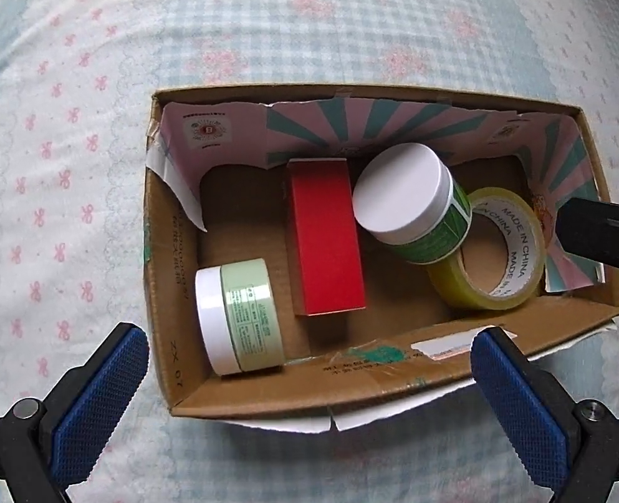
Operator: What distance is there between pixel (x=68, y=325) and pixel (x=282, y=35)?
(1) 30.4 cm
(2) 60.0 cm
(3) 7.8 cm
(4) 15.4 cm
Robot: 1
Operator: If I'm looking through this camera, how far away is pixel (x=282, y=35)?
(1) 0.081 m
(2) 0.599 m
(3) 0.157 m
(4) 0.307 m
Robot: 4
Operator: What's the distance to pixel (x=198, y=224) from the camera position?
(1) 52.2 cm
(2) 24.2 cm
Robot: 2
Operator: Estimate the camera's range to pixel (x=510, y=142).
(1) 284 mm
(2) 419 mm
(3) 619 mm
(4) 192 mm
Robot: 1
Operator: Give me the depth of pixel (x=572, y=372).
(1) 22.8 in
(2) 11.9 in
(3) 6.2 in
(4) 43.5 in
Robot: 2
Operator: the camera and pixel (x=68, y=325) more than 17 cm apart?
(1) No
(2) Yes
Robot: 2
